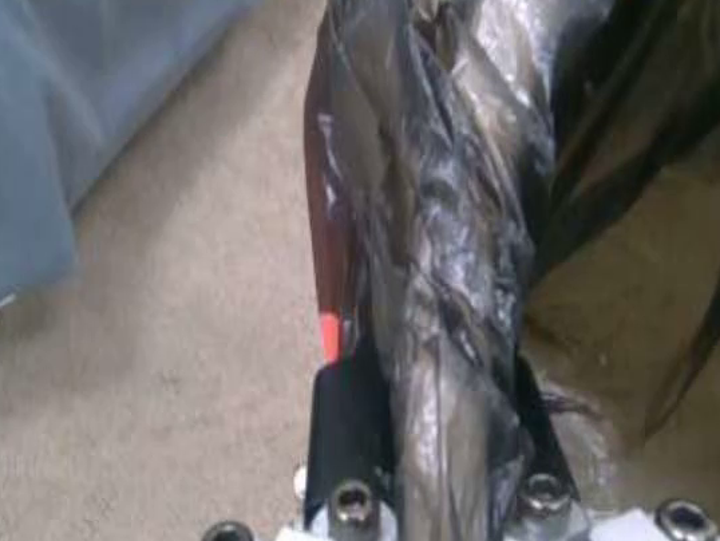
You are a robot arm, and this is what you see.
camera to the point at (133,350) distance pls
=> ~547 mm.
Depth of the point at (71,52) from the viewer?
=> ~366 mm.
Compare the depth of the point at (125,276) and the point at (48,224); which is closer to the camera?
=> The point at (48,224).
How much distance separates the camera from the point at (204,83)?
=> ~745 mm.
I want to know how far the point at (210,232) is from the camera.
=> ~628 mm.
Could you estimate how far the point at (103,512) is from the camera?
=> ~471 mm.
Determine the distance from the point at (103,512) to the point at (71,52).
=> ~249 mm.
